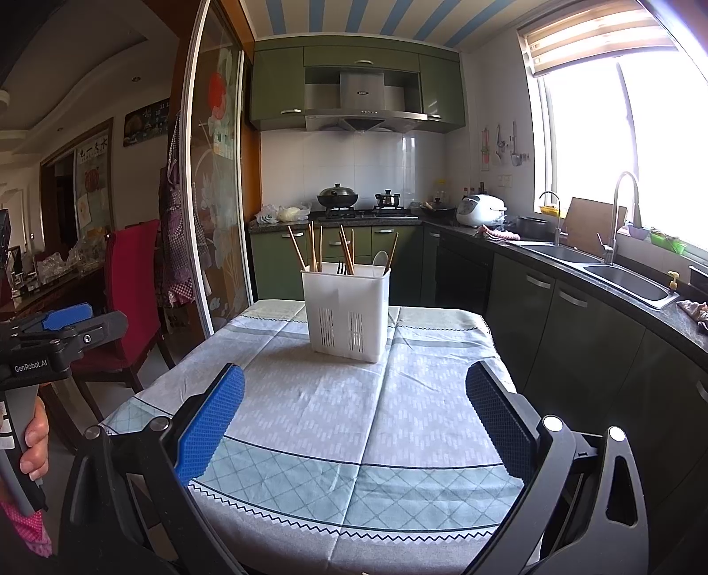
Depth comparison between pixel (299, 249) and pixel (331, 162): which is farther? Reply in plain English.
Given pixel (299, 249) and pixel (331, 162), the farther one from the lens is pixel (331, 162).
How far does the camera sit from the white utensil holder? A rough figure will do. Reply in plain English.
The range from the camera to the white utensil holder is 0.4 metres.
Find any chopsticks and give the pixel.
(314, 261)
